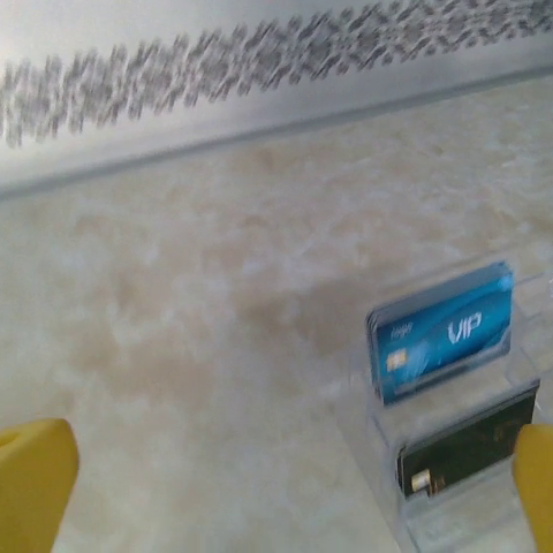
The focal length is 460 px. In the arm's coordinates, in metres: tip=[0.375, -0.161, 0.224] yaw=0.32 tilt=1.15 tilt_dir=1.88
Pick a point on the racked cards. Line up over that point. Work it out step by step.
Racked cards: pixel (442, 334)
Spot straight below the gripper: below the picture
Offset right in the picture ≈ 0.084 m
Offset up in the picture ≈ 0.100 m
Picture right, in the arm's axes = (cos(yaw), sin(yaw)) = (cos(0.32), sin(0.32)) = (0.949, 0.315)
Picture up, in the arm's axes = (-sin(yaw), cos(yaw)) = (-0.315, 0.949)
Move = offset right * picture right + offset up * picture up = 0.084 * (0.949, 0.315) + 0.100 * (-0.315, 0.949) = (0.048, 0.121) m
New position = tip + move = (0.375, -0.161) + (0.048, 0.121) = (0.423, -0.040) m
Distance to move = sqrt(0.048^2 + 0.121^2) = 0.130 m
Lined up before moving (within 0.02 m)? 0.130 >= 0.02, so no
